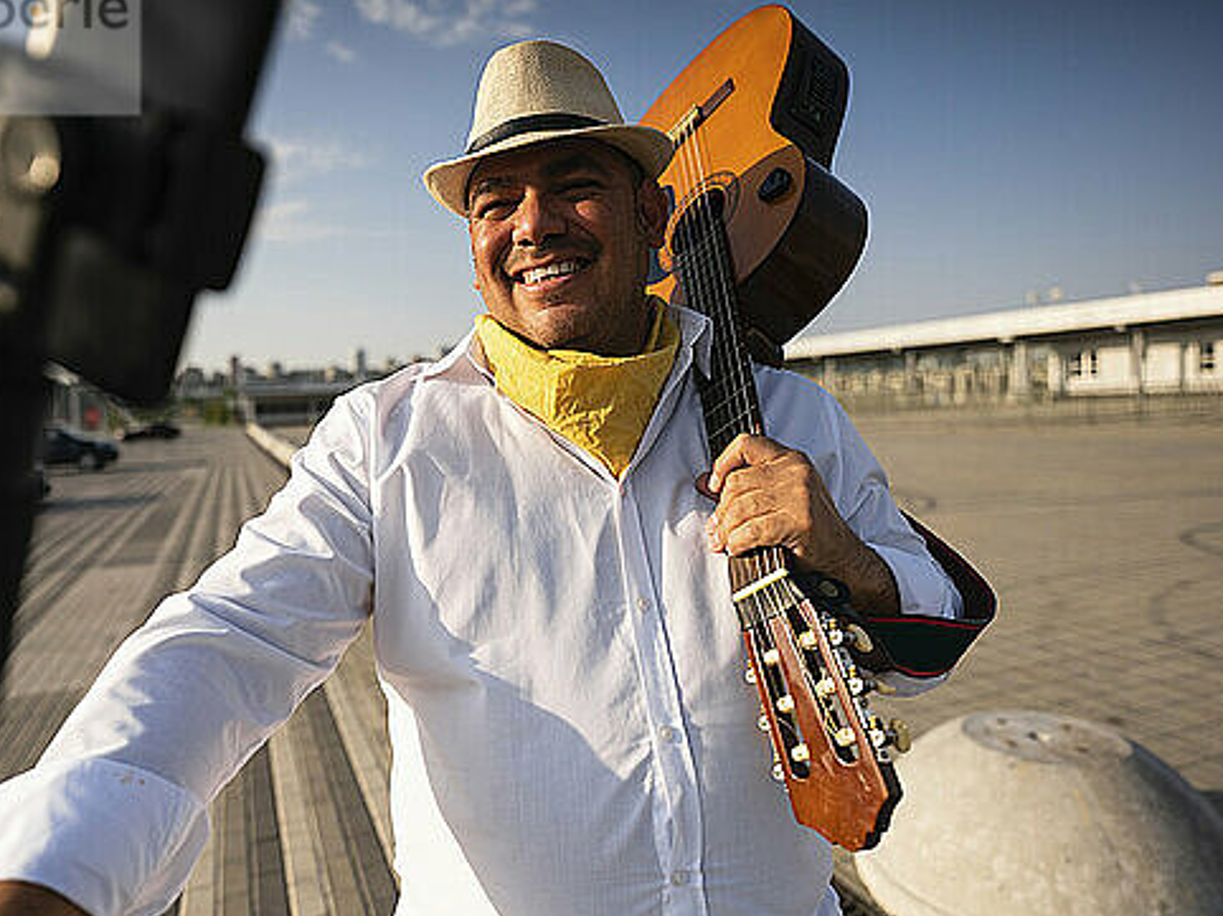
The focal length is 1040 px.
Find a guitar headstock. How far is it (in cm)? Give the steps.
Pixel: (820, 716)
Endpoints: (770, 572), (869, 846)
Size in pixels = √((869 - 770)² + (846 - 572)²) = 291 px
Real size ≈ 24.0 cm
Distance from the camera = focal length × real size / size in pixels = 1040 × 24.0 / 291 = 85.8 cm
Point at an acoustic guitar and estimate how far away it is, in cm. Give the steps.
Pixel: (757, 303)
Endpoints: (742, 21), (841, 843)
Size in pixels = √((841 - 742)² + (843 - 21)²) = 828 px
Real size ≈ 93.5 cm
Distance from the camera = focal length × real size / size in pixels = 1040 × 93.5 / 828 = 117.4 cm
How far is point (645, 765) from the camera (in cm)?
91.6
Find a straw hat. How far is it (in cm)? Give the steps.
Pixel: (541, 115)
Endpoints: (427, 168), (663, 133)
Size in pixels = √((663 - 427)² + (168 - 133)²) = 239 px
Real size ≈ 24.2 cm
Distance from the camera = focal length × real size / size in pixels = 1040 × 24.2 / 239 = 105.3 cm
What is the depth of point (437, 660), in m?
0.940
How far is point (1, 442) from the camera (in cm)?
40.1
